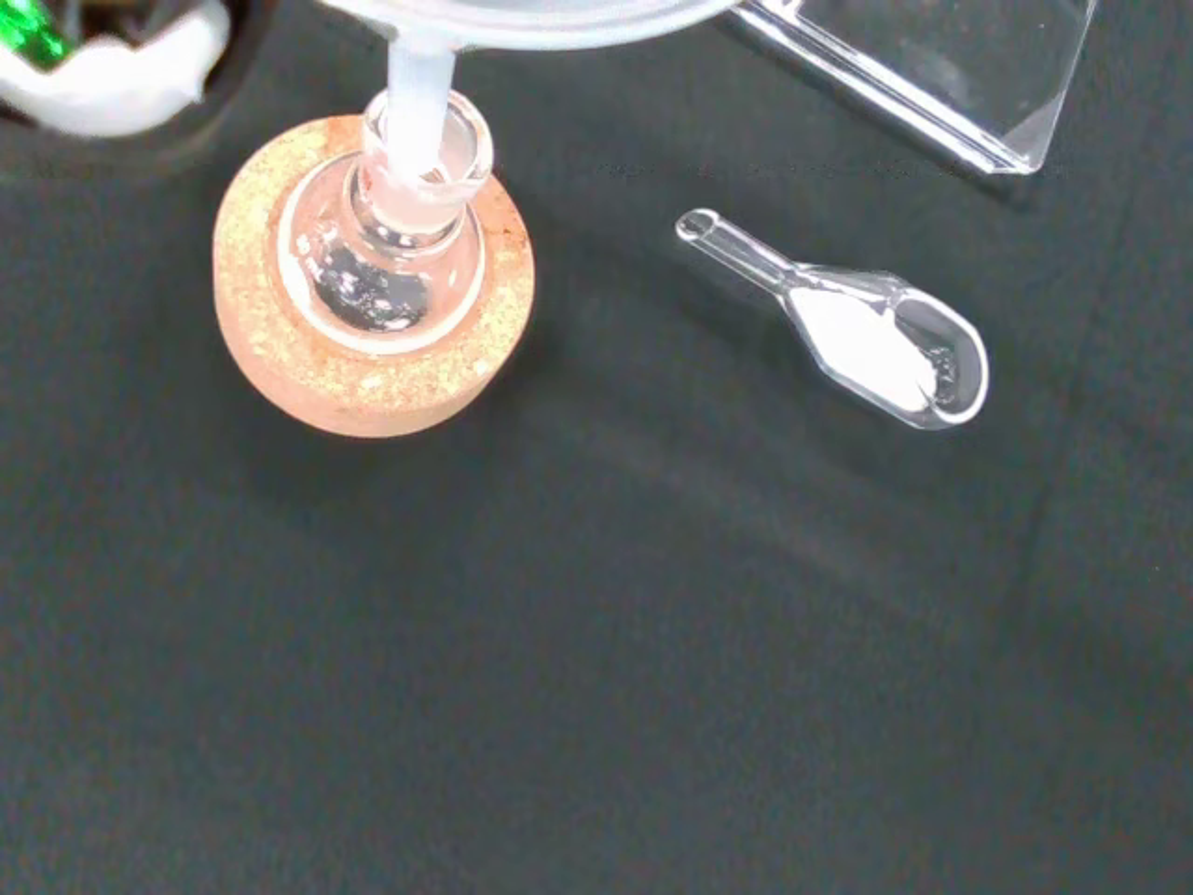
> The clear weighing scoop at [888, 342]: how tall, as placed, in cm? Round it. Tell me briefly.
Its top is 2 centimetres up.
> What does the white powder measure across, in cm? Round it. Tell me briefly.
The white powder: about 2 centimetres.
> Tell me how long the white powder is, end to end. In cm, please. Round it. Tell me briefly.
Around 5 centimetres, longest side.
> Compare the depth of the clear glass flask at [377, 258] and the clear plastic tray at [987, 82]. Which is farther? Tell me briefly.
It's the clear plastic tray.
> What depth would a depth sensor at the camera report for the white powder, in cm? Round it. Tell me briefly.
Estimated at 35 centimetres.
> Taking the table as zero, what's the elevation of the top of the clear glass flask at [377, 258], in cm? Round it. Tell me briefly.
It reaches 9 centimetres.
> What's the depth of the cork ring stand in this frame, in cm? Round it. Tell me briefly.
Depth: 28 centimetres.
